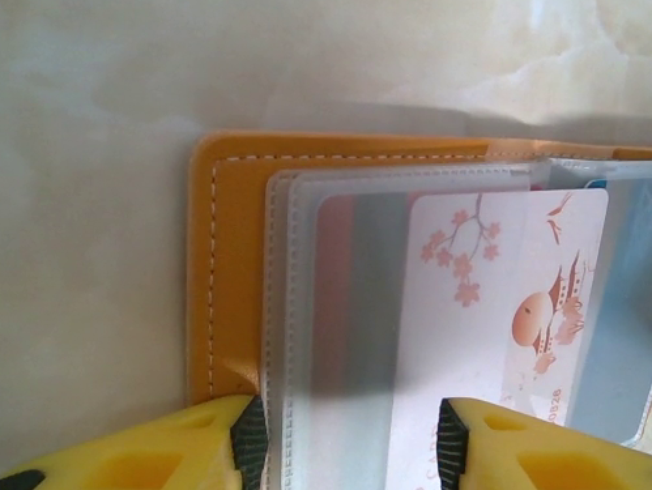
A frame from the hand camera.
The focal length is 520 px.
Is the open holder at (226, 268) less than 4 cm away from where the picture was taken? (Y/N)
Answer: N
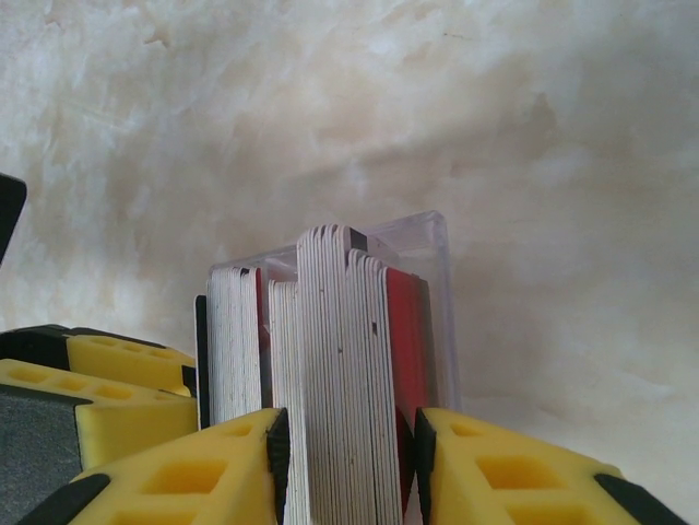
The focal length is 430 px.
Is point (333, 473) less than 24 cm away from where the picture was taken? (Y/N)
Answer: Y
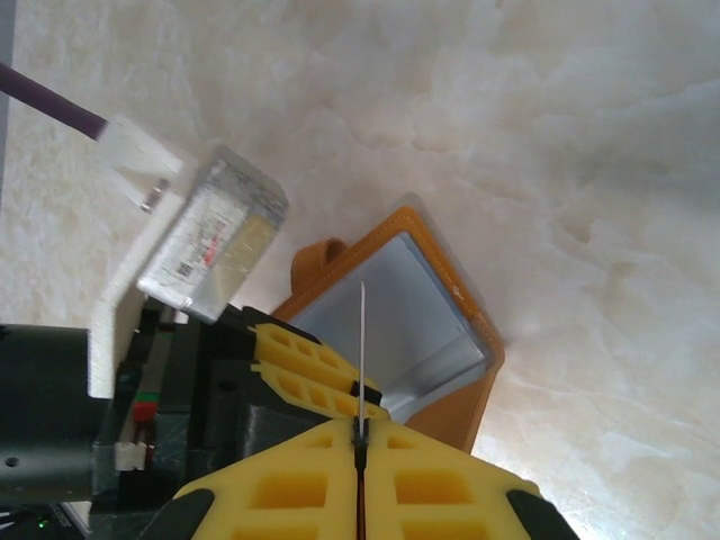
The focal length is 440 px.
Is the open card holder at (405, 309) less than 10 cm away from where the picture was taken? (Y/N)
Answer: N
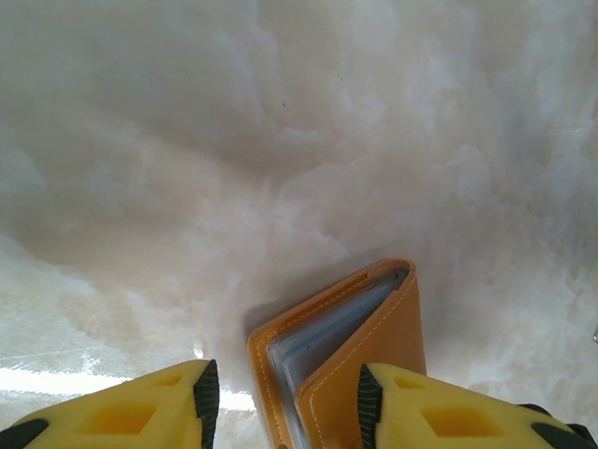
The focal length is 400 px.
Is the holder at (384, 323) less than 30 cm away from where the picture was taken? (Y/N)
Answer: Y
